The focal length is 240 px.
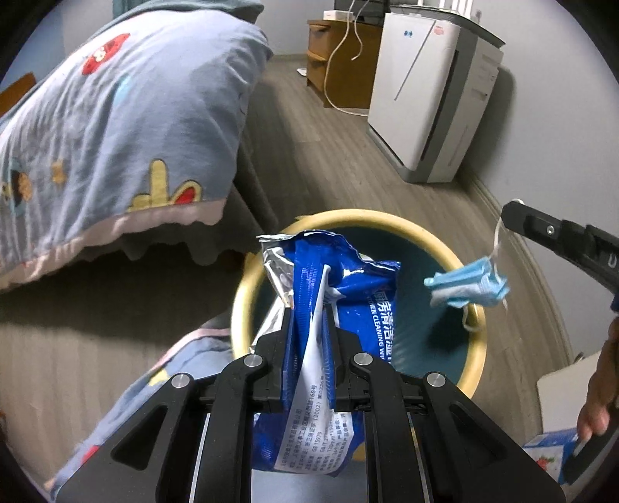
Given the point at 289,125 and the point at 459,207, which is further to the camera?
the point at 289,125

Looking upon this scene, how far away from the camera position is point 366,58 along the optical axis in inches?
32.26

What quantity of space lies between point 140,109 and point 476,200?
0.96m

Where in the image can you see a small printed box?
(549,461)

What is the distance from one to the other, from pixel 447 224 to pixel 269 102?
3.581 feet

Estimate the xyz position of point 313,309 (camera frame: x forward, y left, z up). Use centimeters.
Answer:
(11.6, -0.2, -2.7)

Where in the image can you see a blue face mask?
(468,284)

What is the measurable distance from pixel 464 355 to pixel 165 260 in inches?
24.79

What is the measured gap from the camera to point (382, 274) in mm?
141

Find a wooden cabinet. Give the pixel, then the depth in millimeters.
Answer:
(341, 66), 864 millimeters

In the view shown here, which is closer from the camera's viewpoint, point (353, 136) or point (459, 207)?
point (459, 207)

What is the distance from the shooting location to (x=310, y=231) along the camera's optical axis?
14.6 centimetres

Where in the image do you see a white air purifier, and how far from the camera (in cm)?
[430,97], 49.1 cm

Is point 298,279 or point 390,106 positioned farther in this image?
point 390,106

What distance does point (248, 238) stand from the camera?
41.0cm

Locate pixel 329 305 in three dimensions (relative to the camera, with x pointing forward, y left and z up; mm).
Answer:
(118, -10, -25)

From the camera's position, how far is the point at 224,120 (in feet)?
0.52

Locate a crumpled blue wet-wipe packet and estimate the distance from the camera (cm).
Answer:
(348,279), 13.9 cm

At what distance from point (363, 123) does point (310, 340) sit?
113.1cm

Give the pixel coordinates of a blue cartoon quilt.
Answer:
[116, 136]

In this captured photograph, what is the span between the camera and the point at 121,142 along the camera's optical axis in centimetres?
13.8

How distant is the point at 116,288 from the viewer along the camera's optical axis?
1.542 feet

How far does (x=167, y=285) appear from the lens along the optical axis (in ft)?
1.61
